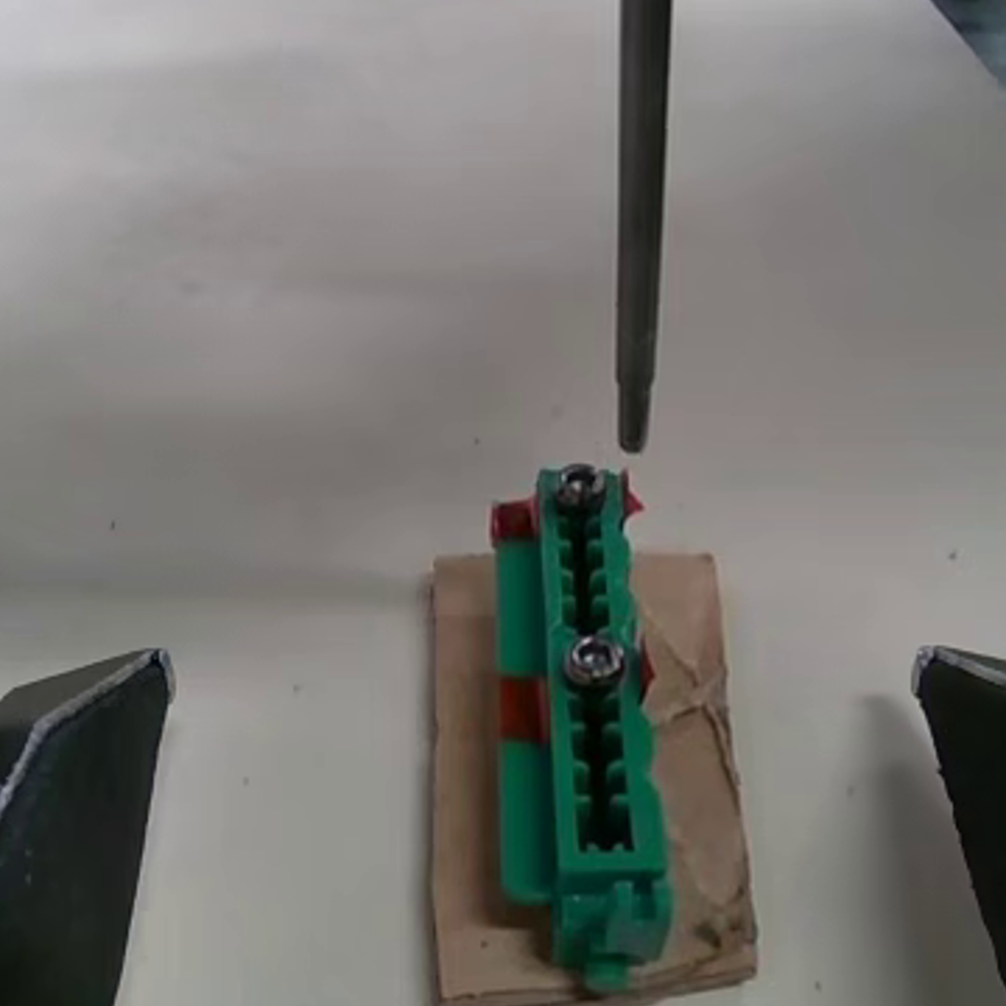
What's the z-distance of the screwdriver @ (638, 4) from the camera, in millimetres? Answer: 71 millimetres
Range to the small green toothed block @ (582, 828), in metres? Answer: 0.089 metres
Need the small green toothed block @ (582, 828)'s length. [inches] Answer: 1.8 inches
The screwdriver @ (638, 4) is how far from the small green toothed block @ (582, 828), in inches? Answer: 2.3 inches
